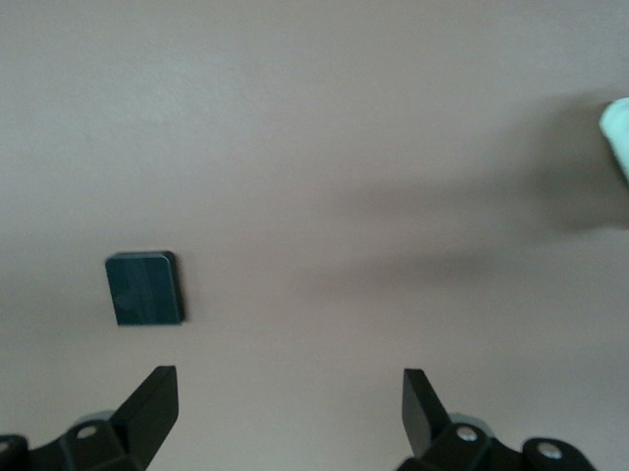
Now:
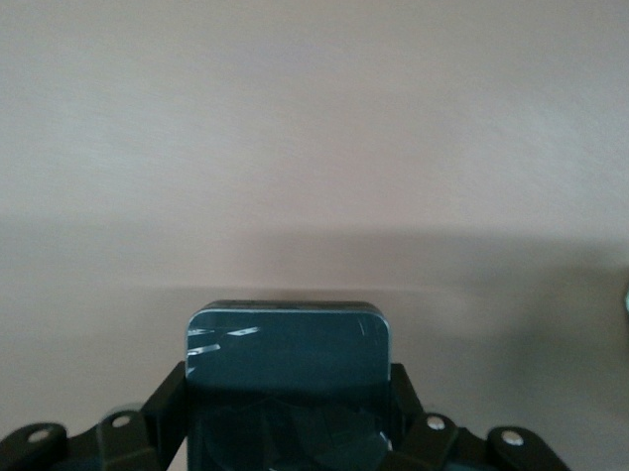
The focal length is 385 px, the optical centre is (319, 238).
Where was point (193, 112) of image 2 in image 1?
[350, 57]
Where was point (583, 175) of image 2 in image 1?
[570, 53]
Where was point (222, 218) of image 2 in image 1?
[371, 112]
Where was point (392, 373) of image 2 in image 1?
on the gripper
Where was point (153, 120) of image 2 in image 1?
[329, 65]
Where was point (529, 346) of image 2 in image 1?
[545, 158]
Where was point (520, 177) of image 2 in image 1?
[532, 62]
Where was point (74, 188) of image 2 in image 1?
[292, 109]
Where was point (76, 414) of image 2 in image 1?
[306, 230]
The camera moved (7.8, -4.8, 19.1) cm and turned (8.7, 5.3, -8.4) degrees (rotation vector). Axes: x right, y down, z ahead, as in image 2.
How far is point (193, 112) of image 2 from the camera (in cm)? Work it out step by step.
In image 1: (350, 57)
Lens distortion: small
Without the rotation = (350, 57) rotated by (-8.7, -5.3, 8.4) degrees = (334, 128)
Shift in x = 334 − 193 = 141 px
Pixels from centre = 334 − 319 = 15 px
Depth = (focal length × move right − pixels from centre × move ahead) / shift = (385 × 7.8 − 15 × 19.1) / 141 = (3003 − 286.5) / 141 = 2716.5 / 141 = 19.3 cm
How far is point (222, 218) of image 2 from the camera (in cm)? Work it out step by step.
In image 1: (371, 112)
Lens distortion: small
Without the rotation = (371, 112) rotated by (-8.7, -5.3, 8.4) degrees = (347, 181)
Shift in x = 347 − 222 = 125 px
Pixels from centre = 347 − 319 = 28 px
Depth = (focal length × move right − pixels from centre × move ahead) / shift = (385 × 7.8 − 28 × 19.1) / 125 = (3003 − 534.8) / 125 = 2468.2 / 125 = 19.7 cm
